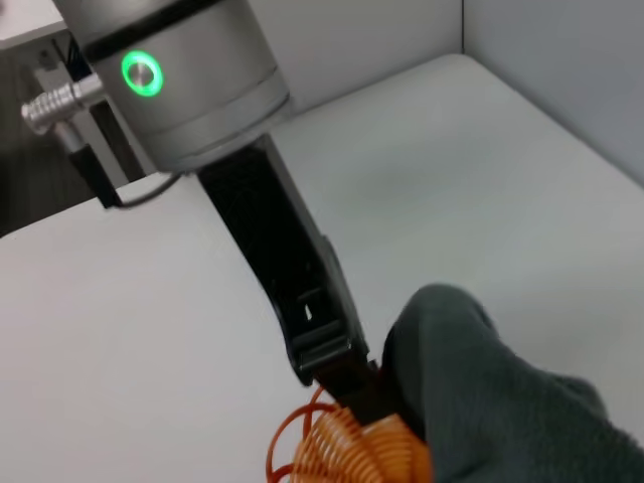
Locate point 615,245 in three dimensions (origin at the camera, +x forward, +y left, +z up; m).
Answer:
(0.464, -0.228, -0.007)

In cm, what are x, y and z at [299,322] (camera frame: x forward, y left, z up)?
(21.8, 0.2, -3.0)

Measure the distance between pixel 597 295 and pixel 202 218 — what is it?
325mm

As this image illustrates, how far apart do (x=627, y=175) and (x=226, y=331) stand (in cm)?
35.8

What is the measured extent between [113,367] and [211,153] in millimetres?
332

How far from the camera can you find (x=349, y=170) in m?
0.578

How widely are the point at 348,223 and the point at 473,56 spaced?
298 mm

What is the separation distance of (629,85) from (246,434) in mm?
396

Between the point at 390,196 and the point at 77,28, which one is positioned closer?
the point at 77,28

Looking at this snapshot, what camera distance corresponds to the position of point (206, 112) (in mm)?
189

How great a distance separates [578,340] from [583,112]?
0.240 m

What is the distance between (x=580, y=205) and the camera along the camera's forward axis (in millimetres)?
495

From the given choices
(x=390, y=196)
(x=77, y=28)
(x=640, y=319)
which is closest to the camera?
(x=77, y=28)

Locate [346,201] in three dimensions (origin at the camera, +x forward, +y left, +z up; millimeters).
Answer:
(553, -37, 30)

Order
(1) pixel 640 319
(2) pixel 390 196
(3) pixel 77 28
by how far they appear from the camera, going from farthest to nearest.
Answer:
(2) pixel 390 196
(1) pixel 640 319
(3) pixel 77 28

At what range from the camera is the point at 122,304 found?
20.37 inches

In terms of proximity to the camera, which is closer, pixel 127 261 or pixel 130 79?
pixel 130 79

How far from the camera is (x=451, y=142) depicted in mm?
574

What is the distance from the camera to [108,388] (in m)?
0.466

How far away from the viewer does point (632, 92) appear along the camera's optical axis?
19.56 inches

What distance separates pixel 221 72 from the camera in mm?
188

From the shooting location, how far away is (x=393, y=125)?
0.605 metres
